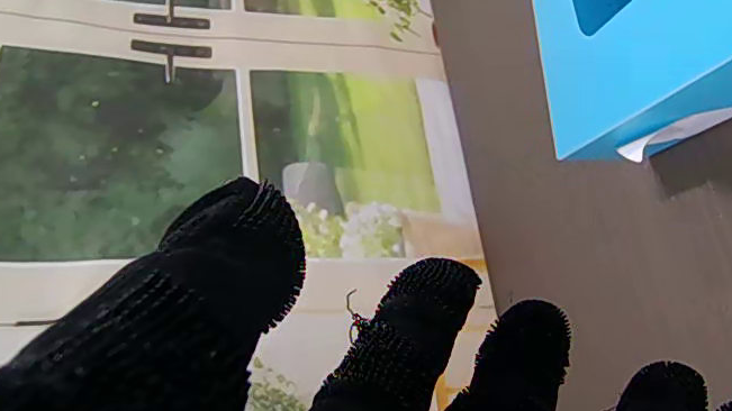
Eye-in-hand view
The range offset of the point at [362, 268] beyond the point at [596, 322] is 127 millimeters.
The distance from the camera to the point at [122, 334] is 66 millimeters.
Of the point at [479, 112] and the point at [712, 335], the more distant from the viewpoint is the point at [479, 112].
